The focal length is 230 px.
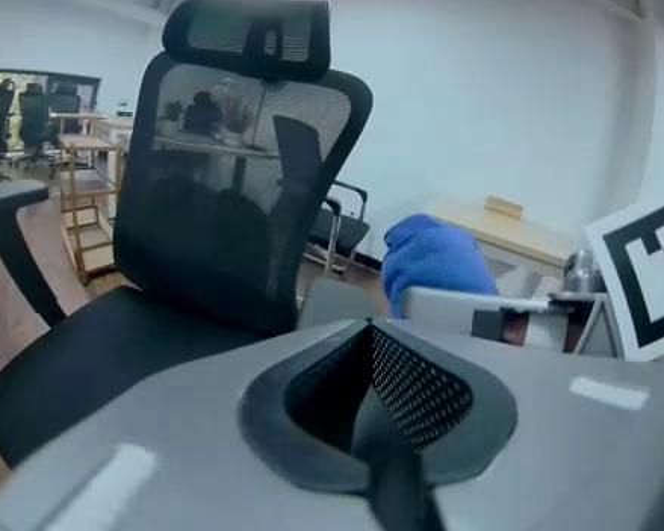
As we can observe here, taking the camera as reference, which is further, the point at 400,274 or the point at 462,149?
the point at 462,149

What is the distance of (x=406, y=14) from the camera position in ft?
3.194

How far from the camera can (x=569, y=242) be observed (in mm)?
1096

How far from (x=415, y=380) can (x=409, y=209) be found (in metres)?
1.631

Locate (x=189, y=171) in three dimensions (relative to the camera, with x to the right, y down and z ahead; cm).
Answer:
(-28.3, -16.7, 38.9)

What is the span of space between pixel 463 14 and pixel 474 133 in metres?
0.937

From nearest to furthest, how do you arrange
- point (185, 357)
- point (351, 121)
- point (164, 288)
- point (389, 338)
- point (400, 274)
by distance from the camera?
point (389, 338) < point (400, 274) < point (351, 121) < point (185, 357) < point (164, 288)

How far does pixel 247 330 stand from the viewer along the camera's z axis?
511mm

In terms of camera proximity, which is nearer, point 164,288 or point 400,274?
point 400,274

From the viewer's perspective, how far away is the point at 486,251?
595mm

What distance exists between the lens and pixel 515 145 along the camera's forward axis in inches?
41.77

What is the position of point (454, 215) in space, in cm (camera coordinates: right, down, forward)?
(43.6, -16.5, 72.7)

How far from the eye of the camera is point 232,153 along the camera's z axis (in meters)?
0.379

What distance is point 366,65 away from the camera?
1281mm

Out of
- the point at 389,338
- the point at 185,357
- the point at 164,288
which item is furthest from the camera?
the point at 164,288

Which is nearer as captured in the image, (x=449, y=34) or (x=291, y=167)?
(x=291, y=167)

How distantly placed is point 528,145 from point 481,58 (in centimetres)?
69.9

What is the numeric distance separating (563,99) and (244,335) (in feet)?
6.807

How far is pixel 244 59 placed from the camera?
1.043 feet

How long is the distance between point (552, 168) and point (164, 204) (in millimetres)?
1935

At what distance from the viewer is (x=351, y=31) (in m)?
1.200

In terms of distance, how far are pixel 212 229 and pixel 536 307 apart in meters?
0.473

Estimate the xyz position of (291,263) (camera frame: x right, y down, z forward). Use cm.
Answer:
(-7.5, -0.2, 42.3)
